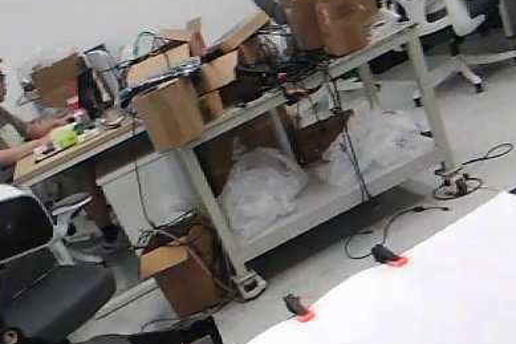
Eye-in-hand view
Determine whether the box at x=169, y=109 is narrower than 0.3 feet. Reply YES or NO.
Answer: NO
What's the range from the camera to the box at x=169, y=109? Tell me briefly.
Answer: 8.0 feet.
